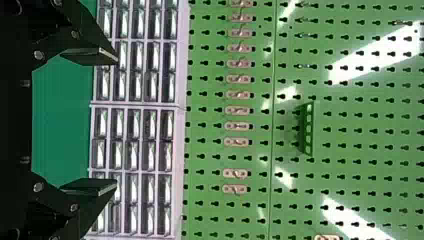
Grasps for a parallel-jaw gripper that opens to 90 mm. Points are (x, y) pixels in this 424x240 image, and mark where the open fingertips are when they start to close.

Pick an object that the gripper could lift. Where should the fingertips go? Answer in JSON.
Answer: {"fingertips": [[299, 119], [322, 137]]}

